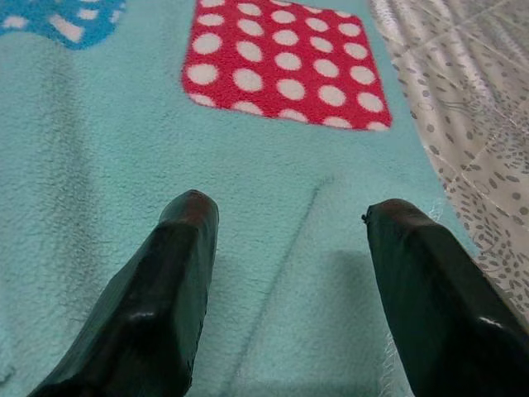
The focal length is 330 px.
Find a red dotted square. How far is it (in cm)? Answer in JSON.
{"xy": [269, 58], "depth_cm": 22.7}
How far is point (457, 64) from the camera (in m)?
0.299
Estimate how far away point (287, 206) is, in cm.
15.2
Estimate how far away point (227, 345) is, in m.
0.111
